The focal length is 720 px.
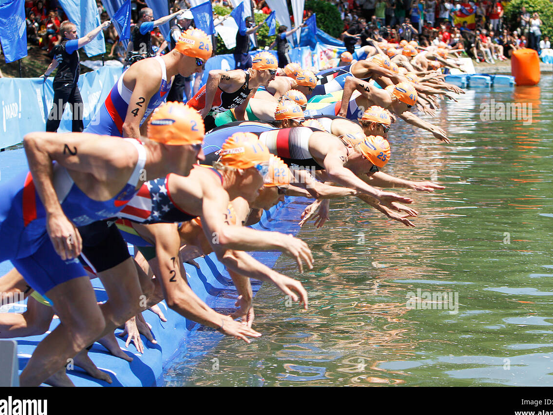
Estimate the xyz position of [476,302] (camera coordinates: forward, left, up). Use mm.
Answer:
(6879, -1913, -909)

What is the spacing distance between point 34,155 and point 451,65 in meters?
18.7

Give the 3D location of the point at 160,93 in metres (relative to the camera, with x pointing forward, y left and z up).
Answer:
(6.15, 0.99, 0.97)

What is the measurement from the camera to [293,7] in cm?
2481

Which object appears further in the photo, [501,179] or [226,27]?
[226,27]

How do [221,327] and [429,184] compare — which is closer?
[221,327]

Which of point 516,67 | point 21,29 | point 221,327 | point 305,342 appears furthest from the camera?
point 516,67

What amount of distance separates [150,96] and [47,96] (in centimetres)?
716

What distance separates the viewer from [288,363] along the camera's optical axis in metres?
5.57

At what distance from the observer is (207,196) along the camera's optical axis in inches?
179

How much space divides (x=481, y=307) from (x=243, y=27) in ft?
37.8

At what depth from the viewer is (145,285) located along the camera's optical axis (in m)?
5.00

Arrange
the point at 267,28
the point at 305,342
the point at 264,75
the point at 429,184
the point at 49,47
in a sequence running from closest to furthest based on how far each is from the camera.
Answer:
the point at 305,342
the point at 429,184
the point at 264,75
the point at 49,47
the point at 267,28

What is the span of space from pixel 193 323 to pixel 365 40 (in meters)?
20.3

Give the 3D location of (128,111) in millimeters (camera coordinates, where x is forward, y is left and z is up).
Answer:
(5930, 1215, 788)

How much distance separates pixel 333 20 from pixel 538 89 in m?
9.19

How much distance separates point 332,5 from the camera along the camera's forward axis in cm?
3141

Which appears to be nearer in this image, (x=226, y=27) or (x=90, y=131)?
(x=90, y=131)

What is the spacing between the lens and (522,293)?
7084mm

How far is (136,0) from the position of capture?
21.0 meters

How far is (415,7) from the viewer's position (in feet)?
114

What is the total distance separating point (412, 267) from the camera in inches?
313

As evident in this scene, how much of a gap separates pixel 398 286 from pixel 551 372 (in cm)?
218
